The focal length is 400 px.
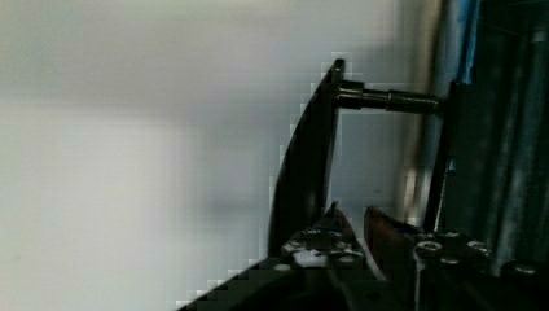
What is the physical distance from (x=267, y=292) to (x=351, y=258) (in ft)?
0.098

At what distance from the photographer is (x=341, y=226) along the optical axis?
143mm

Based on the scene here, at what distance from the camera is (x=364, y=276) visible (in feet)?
0.315

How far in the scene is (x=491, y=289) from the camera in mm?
90

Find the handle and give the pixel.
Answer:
(304, 161)

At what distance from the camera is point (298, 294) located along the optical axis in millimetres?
104

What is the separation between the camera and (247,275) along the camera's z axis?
10.2 cm

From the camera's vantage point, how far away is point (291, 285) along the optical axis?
10.2 centimetres

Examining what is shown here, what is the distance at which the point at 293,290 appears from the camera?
0.102 m

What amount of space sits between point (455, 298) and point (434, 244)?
0.080ft

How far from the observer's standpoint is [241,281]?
0.322ft

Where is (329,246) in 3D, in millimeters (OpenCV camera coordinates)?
(15, 30, 124)

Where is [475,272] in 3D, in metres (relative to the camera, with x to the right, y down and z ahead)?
(0.052, 0.032, 0.106)
